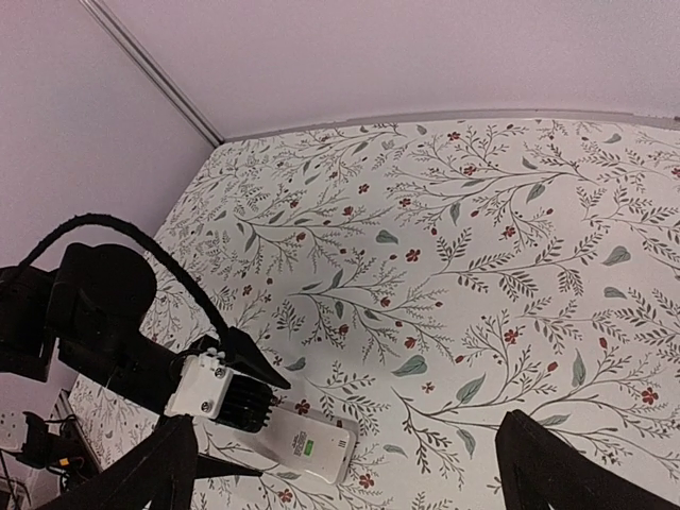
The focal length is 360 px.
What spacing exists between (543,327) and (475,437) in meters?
0.112

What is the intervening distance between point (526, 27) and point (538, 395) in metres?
0.405

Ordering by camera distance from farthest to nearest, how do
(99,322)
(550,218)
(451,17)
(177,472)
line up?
(451,17) → (550,218) → (99,322) → (177,472)

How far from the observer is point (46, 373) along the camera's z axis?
0.671ft

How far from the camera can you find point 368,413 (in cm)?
31.7

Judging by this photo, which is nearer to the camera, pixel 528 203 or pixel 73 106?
pixel 528 203

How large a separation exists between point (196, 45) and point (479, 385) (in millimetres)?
738

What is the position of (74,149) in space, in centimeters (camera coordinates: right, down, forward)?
(-57.1, -22.3, 60.9)

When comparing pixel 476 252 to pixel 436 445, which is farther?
pixel 476 252

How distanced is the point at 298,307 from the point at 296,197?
0.197 m

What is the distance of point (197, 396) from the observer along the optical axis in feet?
0.742

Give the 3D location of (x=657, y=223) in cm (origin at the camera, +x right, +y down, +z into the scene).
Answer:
(31.4, -3.0, 26.5)

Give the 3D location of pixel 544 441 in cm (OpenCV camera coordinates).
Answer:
(4.8, 4.4, 6.9)

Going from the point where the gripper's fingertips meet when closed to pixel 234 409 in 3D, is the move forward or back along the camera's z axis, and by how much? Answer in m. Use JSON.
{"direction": "forward", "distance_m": 0.119}

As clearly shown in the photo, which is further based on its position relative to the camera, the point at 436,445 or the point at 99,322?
the point at 436,445

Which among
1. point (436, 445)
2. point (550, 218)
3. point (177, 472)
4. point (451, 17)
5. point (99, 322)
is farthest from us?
point (451, 17)

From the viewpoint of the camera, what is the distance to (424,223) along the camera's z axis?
409 mm

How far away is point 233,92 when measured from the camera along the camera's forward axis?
2.296 ft

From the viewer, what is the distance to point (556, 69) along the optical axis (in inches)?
14.42

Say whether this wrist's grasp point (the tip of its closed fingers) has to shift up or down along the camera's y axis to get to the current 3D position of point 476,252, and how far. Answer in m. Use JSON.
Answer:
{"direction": "up", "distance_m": 0.054}

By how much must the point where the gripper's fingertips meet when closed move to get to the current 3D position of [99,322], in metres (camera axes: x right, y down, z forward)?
(-0.156, -0.009, 0.101)

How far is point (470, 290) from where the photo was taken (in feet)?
1.107

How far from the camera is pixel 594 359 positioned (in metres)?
0.243

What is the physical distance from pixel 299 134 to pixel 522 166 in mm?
428

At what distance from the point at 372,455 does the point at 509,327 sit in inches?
6.63

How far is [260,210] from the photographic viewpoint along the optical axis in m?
0.584

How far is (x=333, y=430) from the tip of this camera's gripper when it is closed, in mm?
239
